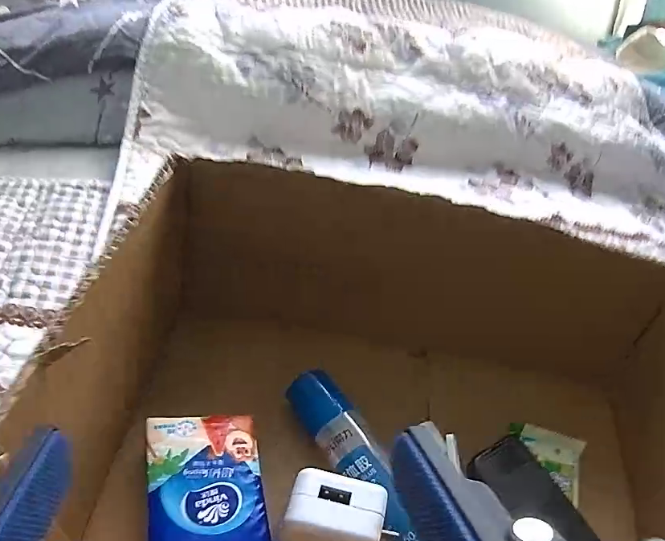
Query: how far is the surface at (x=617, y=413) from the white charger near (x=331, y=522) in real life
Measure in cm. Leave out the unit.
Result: 25.6
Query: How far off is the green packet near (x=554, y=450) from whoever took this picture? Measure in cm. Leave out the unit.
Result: 26.6
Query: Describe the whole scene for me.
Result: An open cardboard box with a few small items inside sits next to patterned, quilted bedding. Blue-padded gripper fingers reach in from the bottom of the view, and bright light falls on the fabric behind the box.
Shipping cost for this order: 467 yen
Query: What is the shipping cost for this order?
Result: 467 yen
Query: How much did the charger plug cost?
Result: Can't tell from the photo.
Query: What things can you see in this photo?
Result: A cardboard box holding a tissue pack, a blue tube, a white charger plug, a dark slab and a green packet, with quilted bedding behind it.
